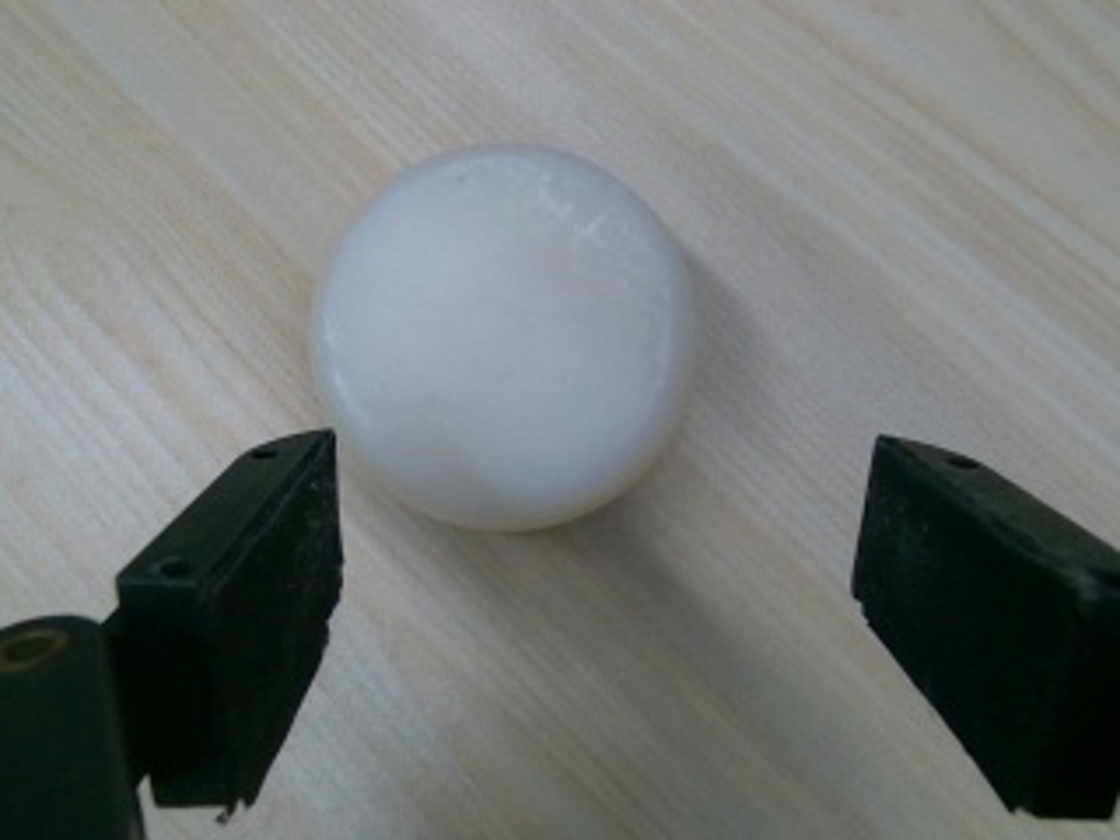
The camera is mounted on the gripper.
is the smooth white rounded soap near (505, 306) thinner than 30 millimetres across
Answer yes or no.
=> No.
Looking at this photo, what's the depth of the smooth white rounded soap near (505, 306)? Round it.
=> It's about 12 centimetres away.
